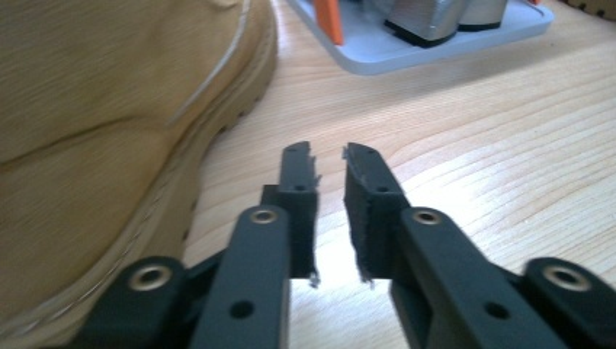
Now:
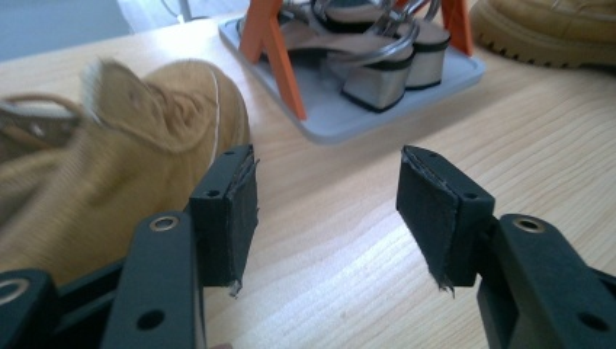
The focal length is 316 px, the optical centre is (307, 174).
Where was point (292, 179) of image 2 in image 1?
[321, 104]
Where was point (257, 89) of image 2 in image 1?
[291, 15]
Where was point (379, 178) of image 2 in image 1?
[420, 113]
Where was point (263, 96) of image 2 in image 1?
[296, 23]
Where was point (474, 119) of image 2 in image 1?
[535, 69]
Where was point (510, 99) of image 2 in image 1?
[581, 53]
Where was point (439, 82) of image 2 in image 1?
[498, 25]
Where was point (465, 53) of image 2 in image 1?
[532, 2]
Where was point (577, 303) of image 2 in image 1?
on the gripper
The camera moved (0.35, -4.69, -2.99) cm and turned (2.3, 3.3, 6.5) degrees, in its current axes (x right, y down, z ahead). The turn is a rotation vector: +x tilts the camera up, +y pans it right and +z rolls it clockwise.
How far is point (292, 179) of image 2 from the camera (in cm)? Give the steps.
Same point in image 1: (321, 104)
Lens distortion: small
Corrected for the turn = (321, 104) rotated by (-2.3, -3.3, -6.5) degrees = (296, 117)
Shift in y = 117 − 179 = -62 px
Pixels from centre = 117 − 174 = -57 px
Depth = (focal length × move down − pixels from centre × move ahead) / shift = (316 × (-4.69) − (-57) × (-2.99)) / (-62) = (-1482.04 − 170.43) / (-62) = -1652.47 / (-62) = 26.7 cm
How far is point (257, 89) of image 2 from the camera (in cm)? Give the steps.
Same point in image 1: (291, 15)
Lens distortion: small
Corrected for the turn = (291, 15) rotated by (-2.3, -3.3, -6.5) degrees = (256, 33)
Shift in y = 33 − 89 = -56 px
Pixels from centre = 33 − 174 = -141 px
Depth = (focal length × move down − pixels from centre × move ahead) / shift = (316 × (-4.69) − (-141) × (-2.99)) / (-56) = (-1482.04 − 421.59) / (-56) = -1903.63 / (-56) = 34.0 cm
